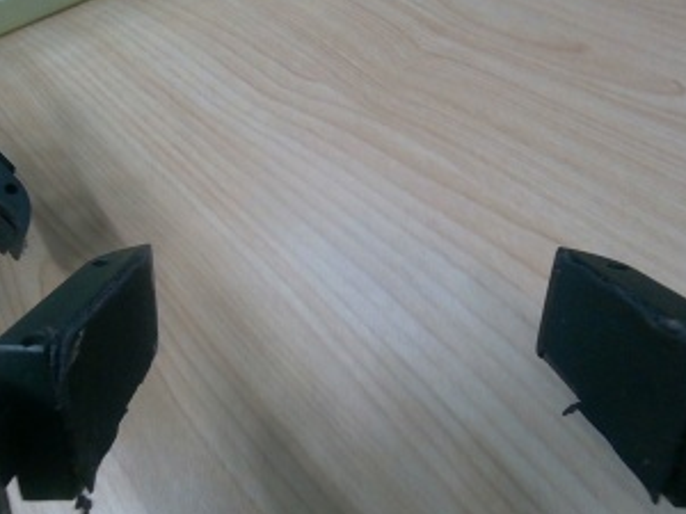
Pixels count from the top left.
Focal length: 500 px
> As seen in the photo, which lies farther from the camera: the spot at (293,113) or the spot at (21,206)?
The spot at (293,113)
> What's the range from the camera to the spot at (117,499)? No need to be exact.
About 118 millimeters
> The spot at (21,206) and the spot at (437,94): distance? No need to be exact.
About 158 millimeters
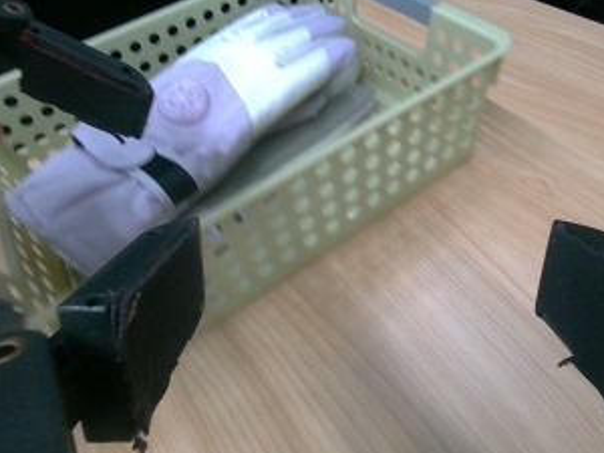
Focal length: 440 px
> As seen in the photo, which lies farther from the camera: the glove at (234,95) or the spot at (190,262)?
The glove at (234,95)
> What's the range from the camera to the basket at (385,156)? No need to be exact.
About 231 millimeters
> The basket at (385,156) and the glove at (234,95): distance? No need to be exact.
About 98 millimeters
